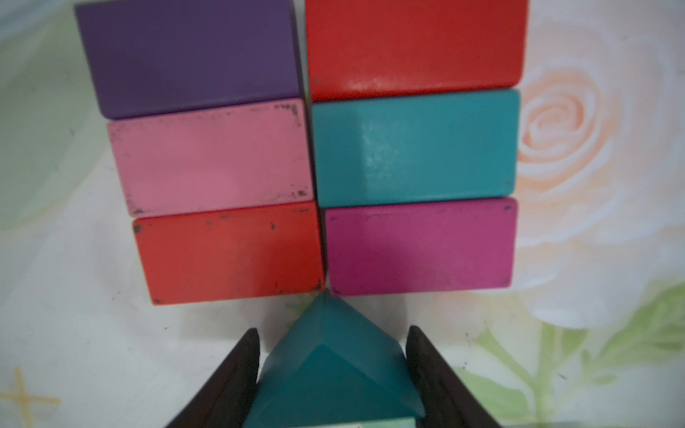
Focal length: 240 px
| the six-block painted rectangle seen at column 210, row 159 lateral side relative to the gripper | left |
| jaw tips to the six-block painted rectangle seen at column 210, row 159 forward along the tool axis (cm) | 1.3 |
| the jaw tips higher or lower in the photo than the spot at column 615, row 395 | higher |
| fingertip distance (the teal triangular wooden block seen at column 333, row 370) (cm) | 2.6 |
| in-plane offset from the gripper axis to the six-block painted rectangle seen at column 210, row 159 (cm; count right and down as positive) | [-4.0, -6.6] |
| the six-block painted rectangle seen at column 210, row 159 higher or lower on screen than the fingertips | higher |
